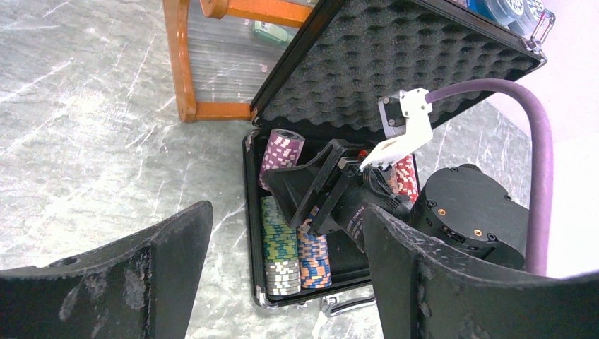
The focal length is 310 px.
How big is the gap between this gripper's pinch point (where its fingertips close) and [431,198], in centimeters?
9.7

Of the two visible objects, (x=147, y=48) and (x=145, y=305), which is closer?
(x=145, y=305)

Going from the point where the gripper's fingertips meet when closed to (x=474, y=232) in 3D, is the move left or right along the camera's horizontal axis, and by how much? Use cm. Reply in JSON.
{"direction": "right", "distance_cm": 10.7}

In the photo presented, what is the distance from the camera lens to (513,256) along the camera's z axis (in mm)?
170

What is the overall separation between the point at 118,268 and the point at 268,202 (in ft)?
0.924

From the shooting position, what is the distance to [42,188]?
0.281m

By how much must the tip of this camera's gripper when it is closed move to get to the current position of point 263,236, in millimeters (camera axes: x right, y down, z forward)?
(-34, 58, 202)

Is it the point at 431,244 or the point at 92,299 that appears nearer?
the point at 92,299

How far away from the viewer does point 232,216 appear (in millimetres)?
369

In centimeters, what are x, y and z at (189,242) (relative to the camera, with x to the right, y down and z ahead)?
(-4.3, 2.8, 11.9)

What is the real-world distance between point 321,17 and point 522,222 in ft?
0.668

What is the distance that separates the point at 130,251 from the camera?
0.275ft

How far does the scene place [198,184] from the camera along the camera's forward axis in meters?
0.355

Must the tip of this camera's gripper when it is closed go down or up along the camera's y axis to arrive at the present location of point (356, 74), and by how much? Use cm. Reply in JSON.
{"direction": "up", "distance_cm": 12.1}

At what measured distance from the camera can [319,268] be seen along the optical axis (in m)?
0.362

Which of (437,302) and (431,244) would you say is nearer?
(437,302)

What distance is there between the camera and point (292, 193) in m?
0.304

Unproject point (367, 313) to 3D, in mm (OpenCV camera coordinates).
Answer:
(101, 208, 442)

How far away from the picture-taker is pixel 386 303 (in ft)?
0.355

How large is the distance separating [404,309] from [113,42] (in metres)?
0.391

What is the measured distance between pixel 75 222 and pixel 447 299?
0.333 m

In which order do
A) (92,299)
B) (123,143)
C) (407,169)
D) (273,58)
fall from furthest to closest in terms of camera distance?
1. (407,169)
2. (273,58)
3. (123,143)
4. (92,299)

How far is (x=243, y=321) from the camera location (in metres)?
0.350

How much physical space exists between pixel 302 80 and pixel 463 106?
0.262 meters

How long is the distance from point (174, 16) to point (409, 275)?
0.363 m

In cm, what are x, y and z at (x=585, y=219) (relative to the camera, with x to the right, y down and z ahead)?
(69.3, 11.7, 72.8)

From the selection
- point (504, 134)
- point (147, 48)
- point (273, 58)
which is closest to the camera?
point (147, 48)
